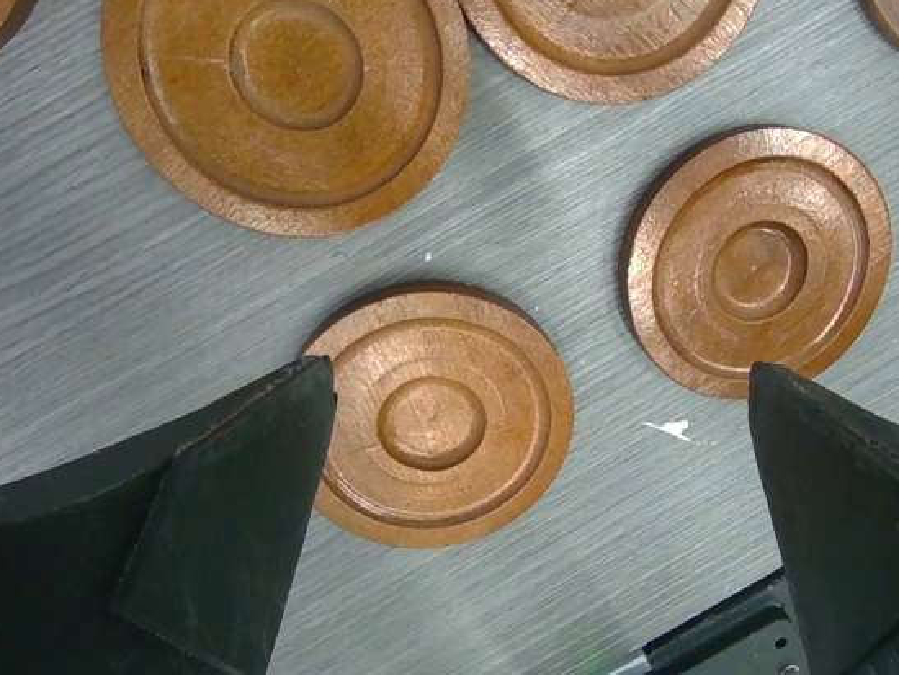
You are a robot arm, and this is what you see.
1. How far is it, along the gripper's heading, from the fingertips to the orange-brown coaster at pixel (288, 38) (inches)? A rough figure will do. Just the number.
5
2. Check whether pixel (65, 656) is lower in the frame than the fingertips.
yes
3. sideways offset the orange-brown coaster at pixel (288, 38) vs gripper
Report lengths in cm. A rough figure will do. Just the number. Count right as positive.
-8
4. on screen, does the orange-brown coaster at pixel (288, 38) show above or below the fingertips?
above
